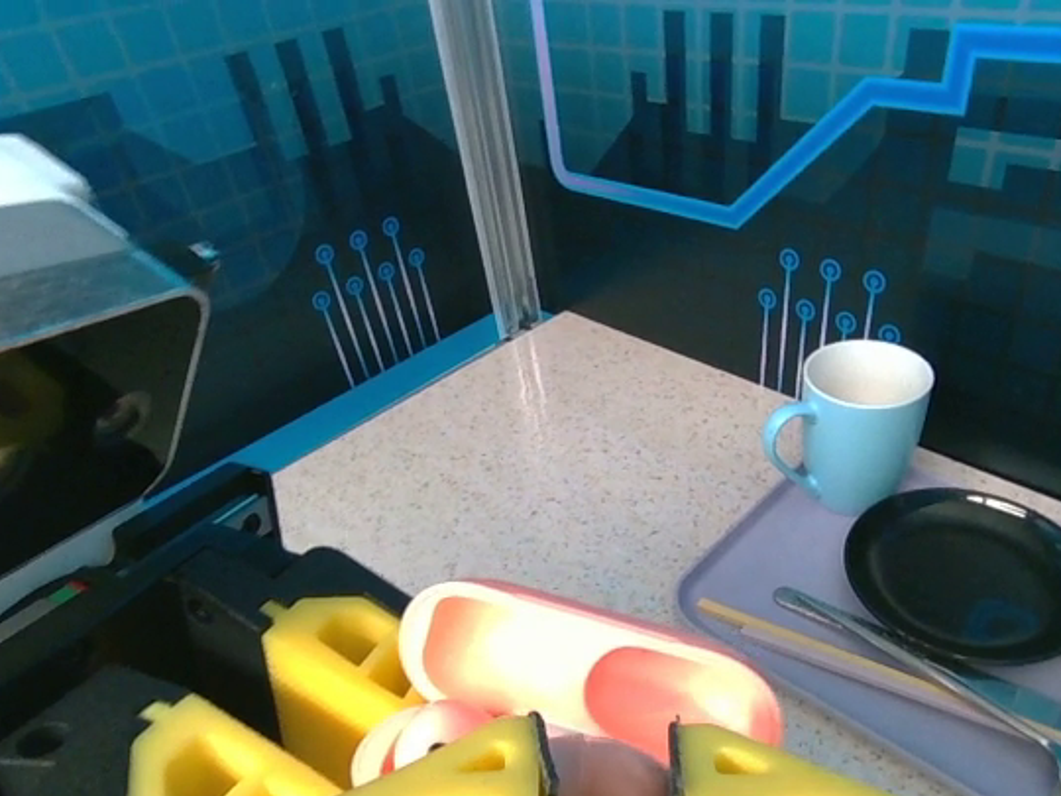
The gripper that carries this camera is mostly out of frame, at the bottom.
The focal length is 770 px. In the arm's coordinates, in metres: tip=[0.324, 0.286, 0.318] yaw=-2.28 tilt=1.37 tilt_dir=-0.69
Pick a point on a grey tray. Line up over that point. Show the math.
Grey tray: at (759, 572)
Spot straight below the gripper: (613, 765)
Error right in the image ~ 0.078 m
Error up in the image ~ 0.320 m
Image right, in the arm's axes = (cos(yaw), sin(yaw)) = (cos(-2.28), sin(-2.28)) = (-0.651, -0.759)
Image up, in the arm's axes = (-sin(yaw), cos(yaw)) = (0.759, -0.651)
Move = error right * image right + error up * image up = 0.078 * (-0.651, -0.759) + 0.320 * (0.759, -0.651) = (0.192, -0.268) m
Goal = tip + move = (0.324, 0.286) + (0.192, -0.268) = (0.516, 0.018) m
Length of the move = sqrt(0.192**2 + (-0.268)**2) = 0.330 m
Lined up to begin with (within 0.02 m)? 0.330 >= 0.02, so no
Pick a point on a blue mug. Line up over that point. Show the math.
Blue mug: at (855, 425)
Spot straight below the gripper: (613, 765)
Error right in the image ~ 0.141 m
Error up in the image ~ 0.356 m
Image right, in the arm's axes = (cos(yaw), sin(yaw)) = (cos(-2.28), sin(-2.28)) = (-0.651, -0.759)
Image up, in the arm's axes = (-sin(yaw), cos(yaw)) = (0.759, -0.651)
Move = error right * image right + error up * image up = 0.141 * (-0.651, -0.759) + 0.356 * (0.759, -0.651) = (0.178, -0.339) m
Goal = tip + move = (0.324, 0.286) + (0.178, -0.339) = (0.502, -0.053) m
Length of the move = sqrt(0.178**2 + (-0.339)**2) = 0.383 m
Lined up to begin with (within 0.02 m)? 0.383 >= 0.02, so no
